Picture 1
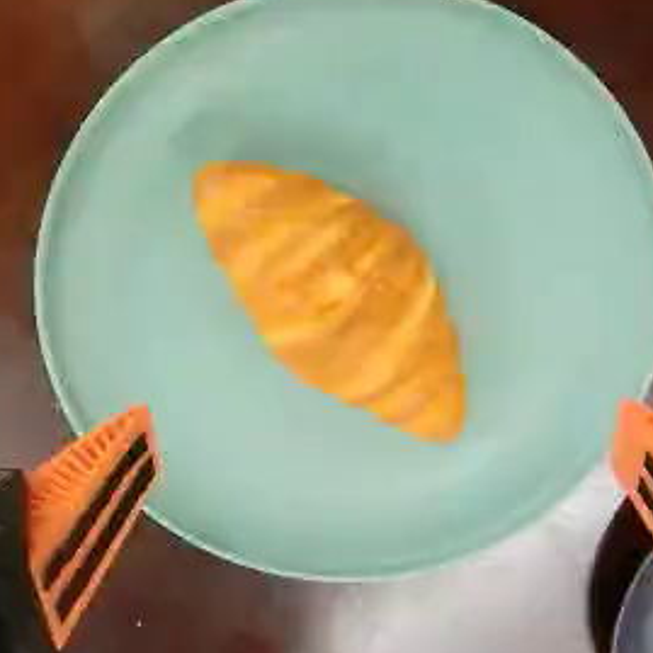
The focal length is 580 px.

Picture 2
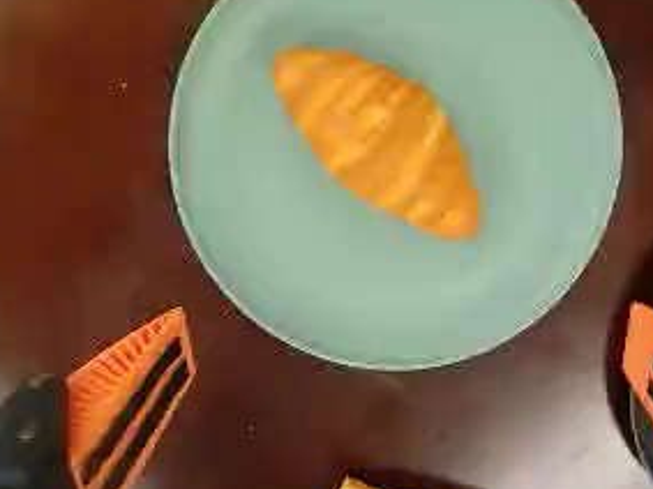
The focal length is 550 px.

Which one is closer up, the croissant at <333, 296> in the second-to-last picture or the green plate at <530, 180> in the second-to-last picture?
croissant
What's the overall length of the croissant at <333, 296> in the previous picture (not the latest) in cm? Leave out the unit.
12.6
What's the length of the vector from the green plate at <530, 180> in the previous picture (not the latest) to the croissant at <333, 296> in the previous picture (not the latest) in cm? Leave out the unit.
9.6
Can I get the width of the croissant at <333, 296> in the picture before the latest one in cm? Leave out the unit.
6.7
